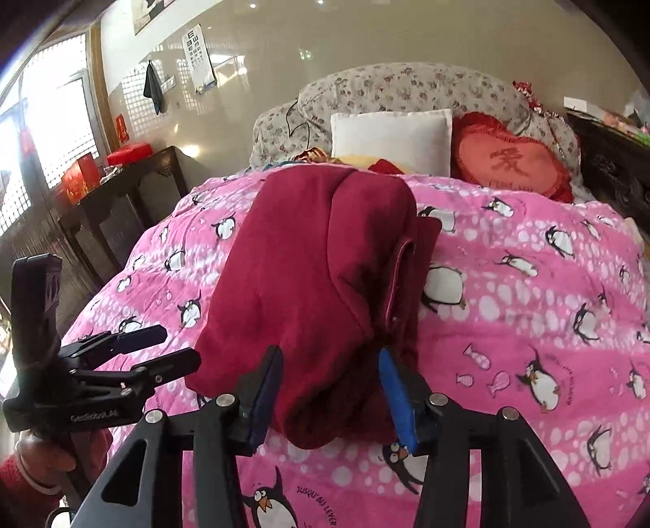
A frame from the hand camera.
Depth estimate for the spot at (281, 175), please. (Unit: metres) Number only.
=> 0.260
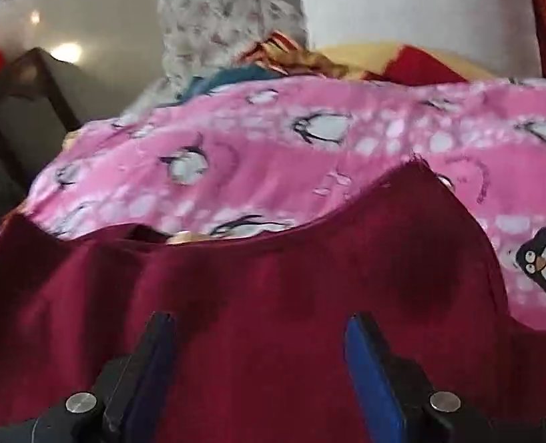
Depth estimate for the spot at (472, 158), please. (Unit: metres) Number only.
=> 0.259
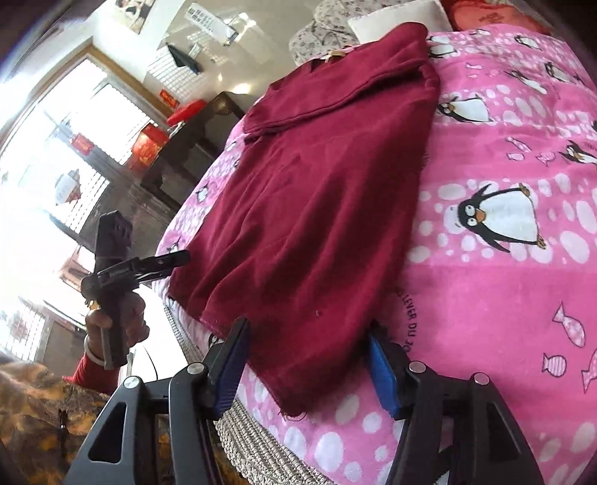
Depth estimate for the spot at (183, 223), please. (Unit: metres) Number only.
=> 0.414
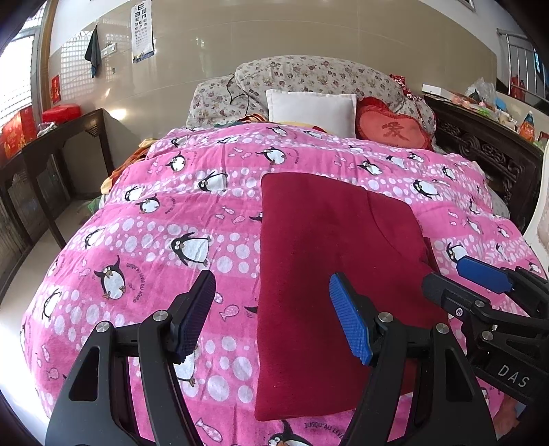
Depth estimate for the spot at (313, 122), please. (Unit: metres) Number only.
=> 0.778
